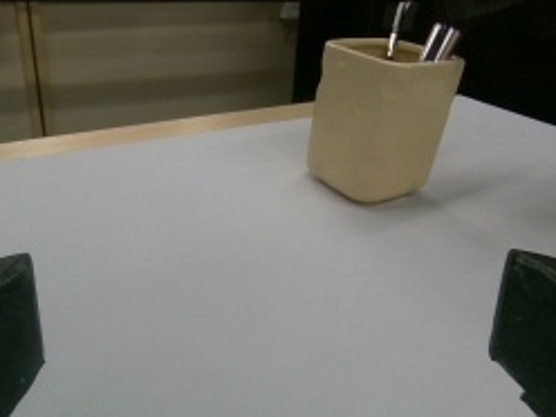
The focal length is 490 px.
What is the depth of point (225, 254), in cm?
31.1
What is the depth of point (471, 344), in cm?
25.5
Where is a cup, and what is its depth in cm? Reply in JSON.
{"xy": [384, 99], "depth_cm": 33.2}
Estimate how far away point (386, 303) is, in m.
0.279
